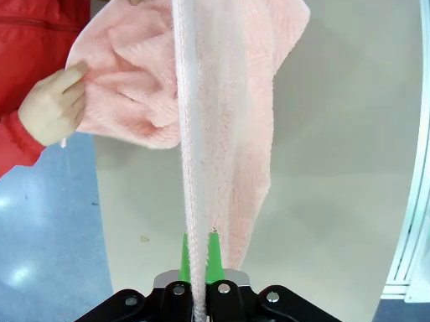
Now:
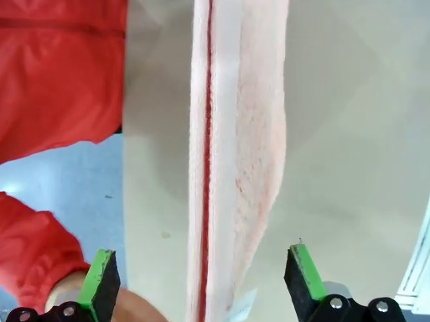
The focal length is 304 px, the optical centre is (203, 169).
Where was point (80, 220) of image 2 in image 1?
[69, 229]
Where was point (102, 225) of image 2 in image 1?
[91, 233]
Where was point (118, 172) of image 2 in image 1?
hidden
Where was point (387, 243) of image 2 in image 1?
[370, 234]
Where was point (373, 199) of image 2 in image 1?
[351, 190]
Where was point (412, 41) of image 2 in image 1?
[382, 26]
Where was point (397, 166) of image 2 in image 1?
[374, 155]
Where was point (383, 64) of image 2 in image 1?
[352, 52]
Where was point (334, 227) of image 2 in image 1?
[313, 222]
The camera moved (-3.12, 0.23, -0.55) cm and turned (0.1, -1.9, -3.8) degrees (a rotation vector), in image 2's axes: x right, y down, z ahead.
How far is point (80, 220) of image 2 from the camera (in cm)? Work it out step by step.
In image 1: (69, 229)
Lens distortion: too large to triangulate
Estimated depth ≈ 190.8 cm
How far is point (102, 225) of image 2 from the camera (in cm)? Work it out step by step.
In image 1: (91, 233)
Lens distortion: too large to triangulate
Estimated depth ≈ 184.2 cm
